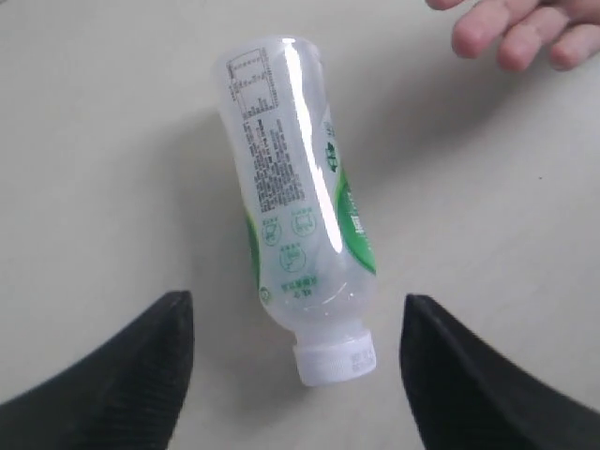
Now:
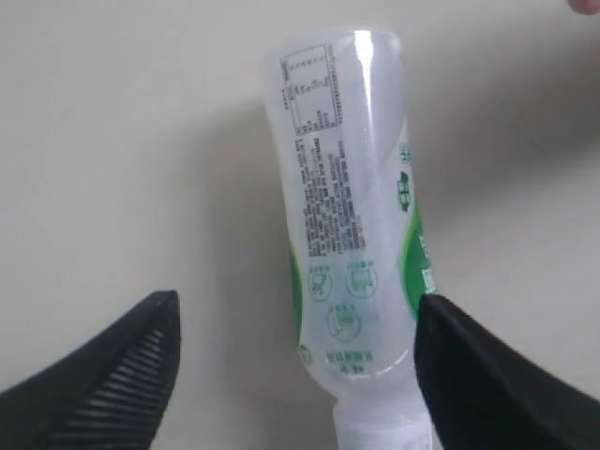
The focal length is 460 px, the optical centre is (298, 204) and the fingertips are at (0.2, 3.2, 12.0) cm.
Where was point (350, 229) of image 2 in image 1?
[291, 185]
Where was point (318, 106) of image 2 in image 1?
[258, 95]
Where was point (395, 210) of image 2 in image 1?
[325, 169]
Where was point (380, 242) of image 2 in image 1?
[315, 192]
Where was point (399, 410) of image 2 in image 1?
[345, 331]
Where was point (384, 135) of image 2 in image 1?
[311, 114]
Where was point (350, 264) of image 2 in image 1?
[293, 212]
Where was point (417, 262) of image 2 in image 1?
[347, 210]
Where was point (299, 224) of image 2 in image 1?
[251, 191]
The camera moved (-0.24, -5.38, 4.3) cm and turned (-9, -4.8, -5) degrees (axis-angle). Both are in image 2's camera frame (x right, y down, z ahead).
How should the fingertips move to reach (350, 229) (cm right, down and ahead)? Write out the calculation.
In image 1: (291, 185)
Lens distortion: small
Without the rotation = (291, 185) rotated by (9, 4.8, 5) degrees = (335, 113)
Disparity in y = 113 - 229 = -116 px
Pixels from centre = 113 - 204 = -91 px
Depth = (focal length × move down - pixels from centre × move ahead) / disparity = (460 × (-5.38) - (-91) × 4.3) / (-116) = (-2474.8 - (-391.3)) / (-116) = -2083.5 / (-116) = 18.0 cm
Right of the camera = (x - centre x) × depth / focal length = (350 - 298) × 18.0 / 460 = 2.0 cm
Down from the camera = (y - centre y) × depth / focal length = (229 - 204) × 18.0 / 460 = 1.0 cm
From the fingertips = (right, down, depth) - fingertips = (2.0, 1.0, 18.0) - (0.2, 3.2, 12.0) = (1.8, -2.2, 6.0) cm
Between the fingers? no
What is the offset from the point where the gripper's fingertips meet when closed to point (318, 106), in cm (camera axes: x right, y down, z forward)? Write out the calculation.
In image 1: (258, 95)
Lens distortion: small
Without the rotation = (258, 95) rotated by (9, 4.8, 5) degrees = (309, 14)
Disparity in y = 14 - 106 = -92 px
Pixels from centre = 14 - 204 = -190 px
Depth = (focal length × move down - pixels from centre × move ahead) / disparity = (460 × (-5.38) - (-190) × 4.3) / (-92) = (-2474.8 - (-817)) / (-92) = -1657.8 / (-92) = 18.0 cm
Right of the camera = (x - centre x) × depth / focal length = (318 - 298) × 18.0 / 460 = 0.8 cm
Down from the camera = (y - centre y) × depth / focal length = (106 - 204) × 18.0 / 460 = -3.8 cm
From the fingertips = (right, down, depth) - fingertips = (0.8, -3.8, 18.0) - (0.2, 3.2, 12.0) = (0.6, -7.0, 6.0) cm
Between the fingers? no
